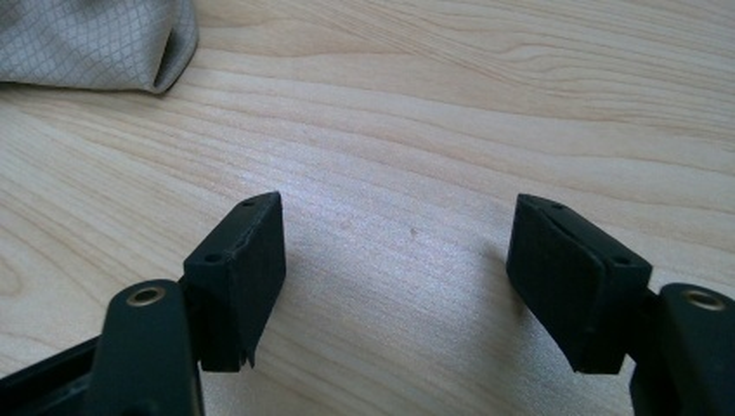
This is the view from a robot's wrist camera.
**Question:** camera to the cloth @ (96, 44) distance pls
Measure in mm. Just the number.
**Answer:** 130

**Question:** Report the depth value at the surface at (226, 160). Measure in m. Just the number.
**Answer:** 0.12

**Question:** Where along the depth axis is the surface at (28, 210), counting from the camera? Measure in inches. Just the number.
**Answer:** 5

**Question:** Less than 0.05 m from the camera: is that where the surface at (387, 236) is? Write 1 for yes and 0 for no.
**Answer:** 0

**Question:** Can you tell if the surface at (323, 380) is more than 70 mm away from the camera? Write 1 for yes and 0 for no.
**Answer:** 1

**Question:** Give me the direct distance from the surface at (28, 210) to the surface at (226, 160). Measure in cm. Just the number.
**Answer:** 6

